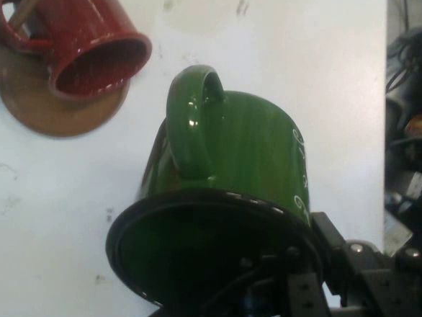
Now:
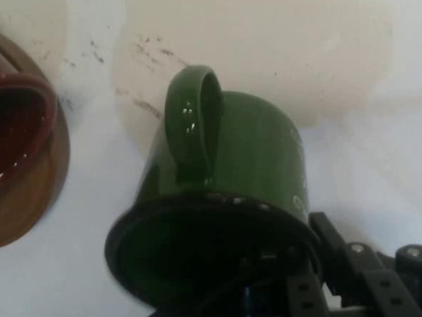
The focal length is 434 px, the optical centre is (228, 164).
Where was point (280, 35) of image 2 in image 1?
[254, 69]
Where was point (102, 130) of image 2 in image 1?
[149, 92]
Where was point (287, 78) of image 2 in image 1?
[253, 89]
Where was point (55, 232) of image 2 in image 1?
[99, 143]
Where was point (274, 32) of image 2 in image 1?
[252, 66]
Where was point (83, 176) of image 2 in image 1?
[129, 114]
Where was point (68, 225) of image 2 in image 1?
[109, 141]
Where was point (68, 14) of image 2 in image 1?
[152, 30]
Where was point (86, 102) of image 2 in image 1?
[145, 75]
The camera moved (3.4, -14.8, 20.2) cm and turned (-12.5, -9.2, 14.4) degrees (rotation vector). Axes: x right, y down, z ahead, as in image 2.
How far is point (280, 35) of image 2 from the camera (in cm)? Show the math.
Match in image 1: (254, 69)
Lens distortion: small
Corrected for the turn = (254, 69) rotated by (12.5, 9.2, -14.4) degrees = (290, -52)
Shift in y = -52 - 35 = -87 px
Pixels from centre = -52 - 164 = -216 px
Depth = (focal length * move down - pixels from centre * move ahead) / shift = (434 * (-14.8) - (-216) * 20.2) / (-87) = (-6423.2 - (-4363.2)) / (-87) = -2060 / (-87) = 23.7 cm
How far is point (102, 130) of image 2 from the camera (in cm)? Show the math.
Match in image 1: (149, 92)
Lens distortion: small
Corrected for the turn = (149, 92) rotated by (12.5, 9.2, -14.4) degrees = (189, 7)
Shift in y = 7 - 130 = -123 px
Pixels from centre = 7 - 164 = -157 px
Depth = (focal length * move down - pixels from centre * move ahead) / shift = (434 * (-14.8) - (-157) * 20.2) / (-123) = (-6423.2 - (-3171.4)) / (-123) = -3251.8 / (-123) = 26.4 cm
